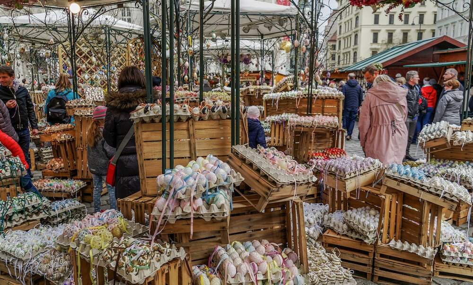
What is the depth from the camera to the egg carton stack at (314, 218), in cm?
349.2
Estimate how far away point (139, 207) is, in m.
2.209
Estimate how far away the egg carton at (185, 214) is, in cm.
167.2
